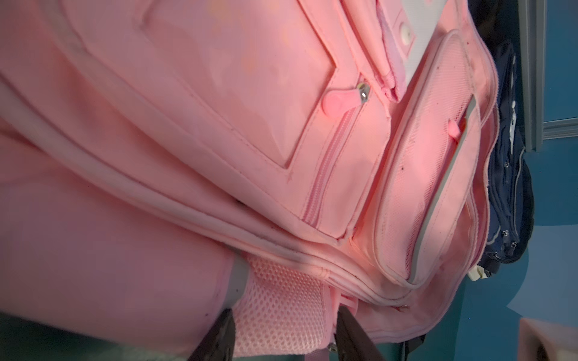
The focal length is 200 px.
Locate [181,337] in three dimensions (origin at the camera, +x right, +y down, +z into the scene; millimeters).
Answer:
(-40, 55, 78)

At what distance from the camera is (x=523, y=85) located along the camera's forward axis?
0.420m

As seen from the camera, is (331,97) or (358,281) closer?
(331,97)

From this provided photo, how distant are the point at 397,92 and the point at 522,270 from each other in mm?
674

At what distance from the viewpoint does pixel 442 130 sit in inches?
6.79

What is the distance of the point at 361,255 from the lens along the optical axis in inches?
5.51

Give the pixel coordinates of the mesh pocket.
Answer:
[269,291]

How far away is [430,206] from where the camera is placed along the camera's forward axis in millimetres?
175

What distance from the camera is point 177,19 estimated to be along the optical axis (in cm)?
6.5

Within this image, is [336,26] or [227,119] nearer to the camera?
[227,119]

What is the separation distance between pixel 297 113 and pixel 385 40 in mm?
74

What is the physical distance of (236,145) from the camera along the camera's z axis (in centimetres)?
7.9

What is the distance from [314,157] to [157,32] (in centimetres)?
7.6

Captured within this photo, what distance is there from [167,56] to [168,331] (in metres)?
0.090

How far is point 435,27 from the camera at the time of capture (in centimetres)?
16.0

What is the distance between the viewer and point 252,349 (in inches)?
3.58

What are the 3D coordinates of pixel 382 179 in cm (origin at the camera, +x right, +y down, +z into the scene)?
(6.5, -0.4, 13.8)
